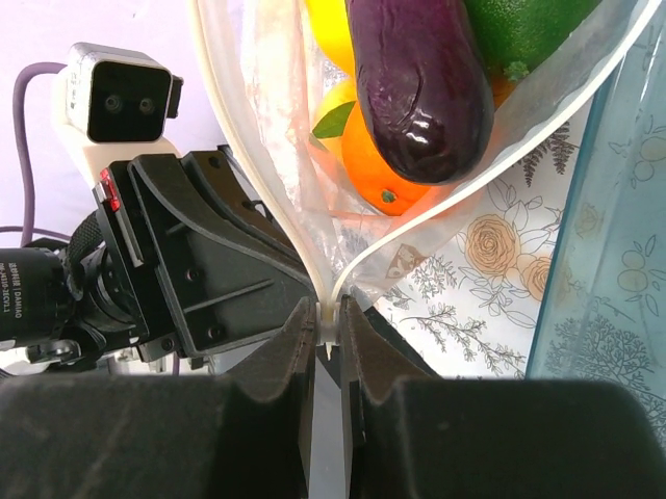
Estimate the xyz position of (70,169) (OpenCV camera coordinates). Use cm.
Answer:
(-37.4, -12.0, 57.5)

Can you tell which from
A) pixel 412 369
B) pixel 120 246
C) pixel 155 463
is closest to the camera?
pixel 155 463

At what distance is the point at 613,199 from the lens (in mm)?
196

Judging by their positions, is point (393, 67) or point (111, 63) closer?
point (393, 67)

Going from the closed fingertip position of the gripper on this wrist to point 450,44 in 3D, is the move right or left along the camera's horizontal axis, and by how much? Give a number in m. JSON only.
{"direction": "right", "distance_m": 0.038}

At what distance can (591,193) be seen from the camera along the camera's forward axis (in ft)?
0.670

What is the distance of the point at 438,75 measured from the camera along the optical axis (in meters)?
0.125

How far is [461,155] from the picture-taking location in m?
0.131

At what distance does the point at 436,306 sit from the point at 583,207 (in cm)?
12.7

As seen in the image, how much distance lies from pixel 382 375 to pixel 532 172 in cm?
19.6

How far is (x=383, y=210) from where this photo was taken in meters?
0.196

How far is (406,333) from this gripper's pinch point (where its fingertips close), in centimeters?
20.5

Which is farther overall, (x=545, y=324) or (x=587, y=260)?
(x=545, y=324)

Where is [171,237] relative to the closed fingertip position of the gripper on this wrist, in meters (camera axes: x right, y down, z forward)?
(-0.074, -0.027, 0.040)

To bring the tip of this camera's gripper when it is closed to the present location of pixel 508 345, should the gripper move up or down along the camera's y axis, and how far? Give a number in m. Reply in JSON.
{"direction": "down", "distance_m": 0.039}

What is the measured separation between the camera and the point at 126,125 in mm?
213

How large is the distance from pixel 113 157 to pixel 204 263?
80 mm

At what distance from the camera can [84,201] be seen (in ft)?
1.999

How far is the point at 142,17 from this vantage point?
0.515 metres

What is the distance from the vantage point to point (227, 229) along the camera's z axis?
180mm

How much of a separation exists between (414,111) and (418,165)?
1.7cm

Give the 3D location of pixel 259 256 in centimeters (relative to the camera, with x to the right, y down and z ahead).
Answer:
(-3.1, 0.1, 17.2)

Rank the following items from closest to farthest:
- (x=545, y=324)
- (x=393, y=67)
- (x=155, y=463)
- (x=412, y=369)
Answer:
1. (x=155, y=463)
2. (x=412, y=369)
3. (x=393, y=67)
4. (x=545, y=324)

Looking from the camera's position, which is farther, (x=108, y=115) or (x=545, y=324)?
(x=545, y=324)

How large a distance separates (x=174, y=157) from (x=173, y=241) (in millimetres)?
43

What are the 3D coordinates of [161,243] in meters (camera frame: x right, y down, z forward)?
(-0.078, -0.005, 0.186)

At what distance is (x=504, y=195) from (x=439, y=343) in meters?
0.122
